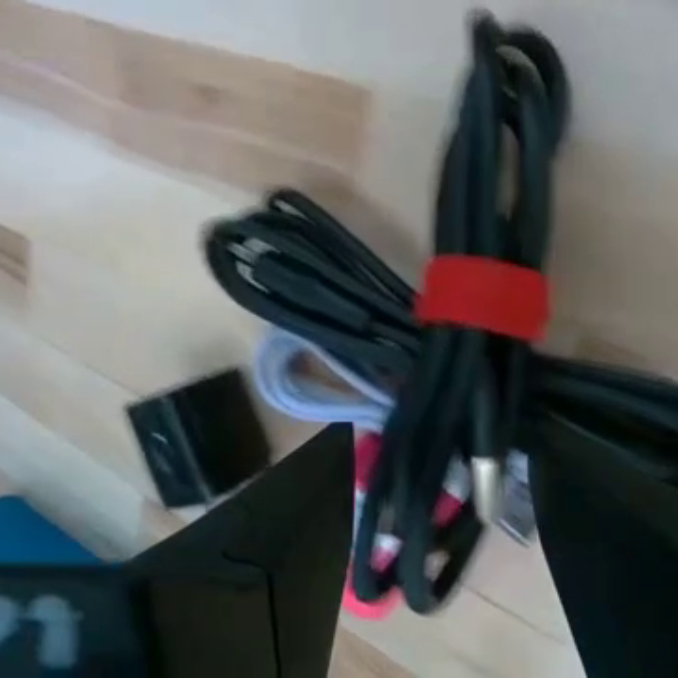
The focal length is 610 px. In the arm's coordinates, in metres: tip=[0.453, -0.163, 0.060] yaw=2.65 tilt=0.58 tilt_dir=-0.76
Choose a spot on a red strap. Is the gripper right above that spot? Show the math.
Red strap: pixel (484, 292)
Going straight down, the gripper lands at: (477, 429)
Error right in the picture ≈ -0.001 m
Error up in the picture ≈ 0.027 m
Picture right, in the arm's axes = (cos(yaw), sin(yaw)) = (cos(2.65), sin(2.65)) = (-0.882, 0.472)
Picture up, in the arm's axes = (-sin(yaw), cos(yaw)) = (-0.472, -0.882)
Move = error right × picture right + error up × picture up = -0.001 × (-0.882, 0.472) + 0.027 × (-0.472, -0.882) = (-0.012, -0.024) m
Target = tip + move = (0.453, -0.163) + (-0.012, -0.024) = (0.441, -0.187) m
Length of the move = √((-0.012)² + (-0.024)²) = 0.027 m
Lined up (within 0.02 m)? 0.027 ≥ 0.02, so no
